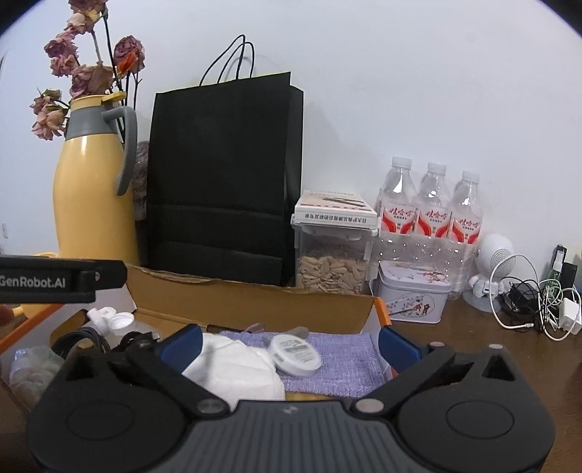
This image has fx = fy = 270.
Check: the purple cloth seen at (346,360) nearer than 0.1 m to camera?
no
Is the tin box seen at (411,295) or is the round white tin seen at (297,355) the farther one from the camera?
tin box
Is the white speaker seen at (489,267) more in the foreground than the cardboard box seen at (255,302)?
no
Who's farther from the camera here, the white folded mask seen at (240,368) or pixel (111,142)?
pixel (111,142)
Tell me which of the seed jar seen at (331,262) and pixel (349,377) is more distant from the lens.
seed jar seen at (331,262)
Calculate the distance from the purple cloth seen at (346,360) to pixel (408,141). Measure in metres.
0.375
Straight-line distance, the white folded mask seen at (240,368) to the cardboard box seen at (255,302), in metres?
0.131
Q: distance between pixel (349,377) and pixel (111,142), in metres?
0.407
